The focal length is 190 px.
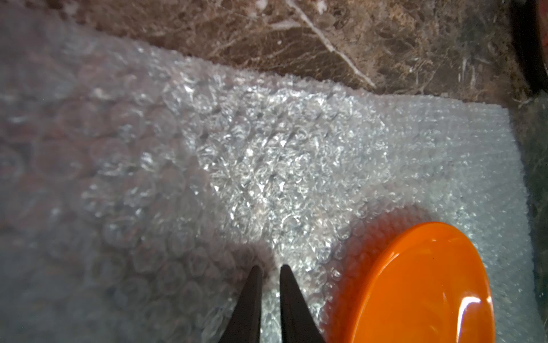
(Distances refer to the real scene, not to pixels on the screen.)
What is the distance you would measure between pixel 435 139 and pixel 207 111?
0.615 ft

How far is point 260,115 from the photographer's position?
0.342 feet

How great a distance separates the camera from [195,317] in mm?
87

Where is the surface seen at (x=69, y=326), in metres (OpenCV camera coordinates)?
(-0.073, 0.055, 0.070)

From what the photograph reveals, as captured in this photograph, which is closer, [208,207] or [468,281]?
[208,207]

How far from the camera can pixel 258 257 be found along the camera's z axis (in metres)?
0.099

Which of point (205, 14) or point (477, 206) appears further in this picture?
point (477, 206)

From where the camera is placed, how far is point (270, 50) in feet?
0.357

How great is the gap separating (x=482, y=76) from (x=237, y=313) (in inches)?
12.10

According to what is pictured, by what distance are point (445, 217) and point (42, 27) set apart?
10.63 inches

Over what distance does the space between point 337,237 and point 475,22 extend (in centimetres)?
27.1

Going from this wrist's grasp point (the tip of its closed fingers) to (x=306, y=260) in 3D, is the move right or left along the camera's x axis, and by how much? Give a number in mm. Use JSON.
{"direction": "right", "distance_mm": 21}

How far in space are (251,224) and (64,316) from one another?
0.247ft

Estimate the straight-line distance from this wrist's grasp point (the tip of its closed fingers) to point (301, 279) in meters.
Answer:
0.024

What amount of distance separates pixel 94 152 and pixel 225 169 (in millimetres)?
51

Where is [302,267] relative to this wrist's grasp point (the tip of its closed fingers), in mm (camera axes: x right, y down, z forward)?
(19, 3, 14)

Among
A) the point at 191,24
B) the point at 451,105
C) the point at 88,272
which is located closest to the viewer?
the point at 88,272

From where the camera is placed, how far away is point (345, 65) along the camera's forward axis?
13.0 centimetres

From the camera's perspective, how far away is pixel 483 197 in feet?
0.627

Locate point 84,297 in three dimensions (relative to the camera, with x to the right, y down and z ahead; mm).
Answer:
(-70, 47, 73)

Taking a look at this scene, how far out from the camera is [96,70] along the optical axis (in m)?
0.078

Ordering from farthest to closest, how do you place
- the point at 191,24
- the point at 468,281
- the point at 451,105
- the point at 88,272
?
1. the point at 451,105
2. the point at 468,281
3. the point at 191,24
4. the point at 88,272

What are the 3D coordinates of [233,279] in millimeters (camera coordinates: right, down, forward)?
(-17, 52, 94)

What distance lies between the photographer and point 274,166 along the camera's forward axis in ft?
0.347

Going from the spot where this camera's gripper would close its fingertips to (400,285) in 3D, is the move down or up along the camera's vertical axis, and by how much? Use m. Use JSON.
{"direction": "down", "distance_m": 0.022}

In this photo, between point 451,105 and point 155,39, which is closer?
point 155,39

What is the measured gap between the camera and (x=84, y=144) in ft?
0.247
